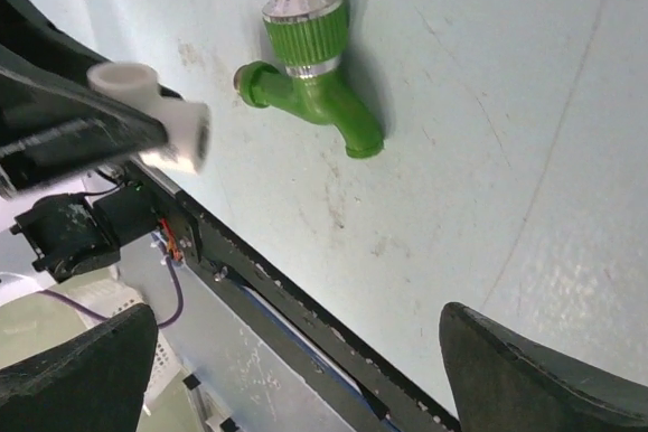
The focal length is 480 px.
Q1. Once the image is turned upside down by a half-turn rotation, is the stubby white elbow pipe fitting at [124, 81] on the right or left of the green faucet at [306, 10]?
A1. right

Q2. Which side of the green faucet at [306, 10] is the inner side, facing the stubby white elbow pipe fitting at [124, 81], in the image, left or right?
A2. left

